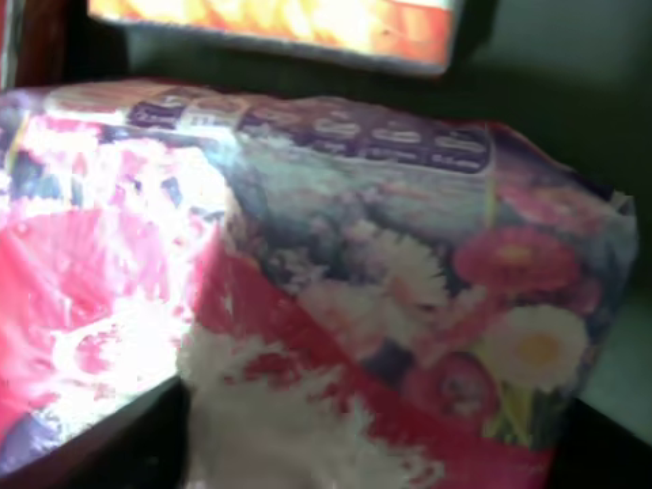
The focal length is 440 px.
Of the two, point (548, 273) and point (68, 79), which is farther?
point (68, 79)

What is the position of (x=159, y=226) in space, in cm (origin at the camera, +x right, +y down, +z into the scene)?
(-2.7, -0.3, 7.3)

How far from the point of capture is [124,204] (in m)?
0.074

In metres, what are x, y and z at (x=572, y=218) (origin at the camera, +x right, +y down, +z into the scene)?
(0.033, -0.004, 0.057)

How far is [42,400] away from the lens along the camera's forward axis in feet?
0.305

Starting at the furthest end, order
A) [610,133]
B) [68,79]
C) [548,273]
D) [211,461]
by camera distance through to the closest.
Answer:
[68,79] > [610,133] > [211,461] > [548,273]

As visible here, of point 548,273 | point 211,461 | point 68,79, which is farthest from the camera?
point 68,79

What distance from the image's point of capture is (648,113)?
0.097 m

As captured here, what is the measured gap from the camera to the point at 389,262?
0.206 ft

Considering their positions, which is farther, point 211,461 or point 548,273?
point 211,461

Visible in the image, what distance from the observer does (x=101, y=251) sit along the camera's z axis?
0.077 m

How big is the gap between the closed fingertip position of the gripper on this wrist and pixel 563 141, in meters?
0.079

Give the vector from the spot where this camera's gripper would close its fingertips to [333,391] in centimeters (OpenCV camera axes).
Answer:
(-0.5, -1.1, -2.6)

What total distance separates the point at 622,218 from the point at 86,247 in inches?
3.35

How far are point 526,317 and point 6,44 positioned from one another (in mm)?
119

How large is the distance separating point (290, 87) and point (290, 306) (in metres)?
0.068

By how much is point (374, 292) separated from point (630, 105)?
0.082 meters

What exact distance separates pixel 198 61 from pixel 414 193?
0.272 feet

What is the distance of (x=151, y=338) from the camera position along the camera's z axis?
0.081 m

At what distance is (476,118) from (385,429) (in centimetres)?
7.6

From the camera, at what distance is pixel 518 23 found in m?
0.098

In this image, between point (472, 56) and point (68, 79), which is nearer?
point (472, 56)

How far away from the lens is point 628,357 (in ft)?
0.379

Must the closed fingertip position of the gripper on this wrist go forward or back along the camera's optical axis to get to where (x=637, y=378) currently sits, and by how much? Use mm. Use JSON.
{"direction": "forward", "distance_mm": 21}

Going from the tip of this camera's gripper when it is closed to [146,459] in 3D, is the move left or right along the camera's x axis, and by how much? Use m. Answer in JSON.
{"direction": "left", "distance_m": 0.037}

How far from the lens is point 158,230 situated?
0.074m

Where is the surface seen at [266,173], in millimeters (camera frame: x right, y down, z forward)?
(-9, -11, 66)
